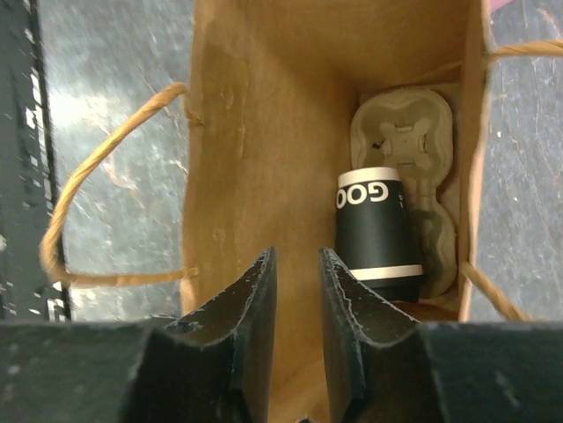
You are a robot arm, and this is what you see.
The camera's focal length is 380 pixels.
<question>What depth would a depth sensor at the camera report for point (61, 55)?
A) 75.9cm
B) 36.0cm</question>
<answer>B</answer>
<question>Estimate the distance between the camera and point (25, 39).
A) 35.0cm
B) 23.4cm</question>
<answer>A</answer>
<question>How far is point (340, 87) beyond point (354, 333) as seen from the camera?
A) 28.4cm
B) 15.1cm</question>
<answer>A</answer>
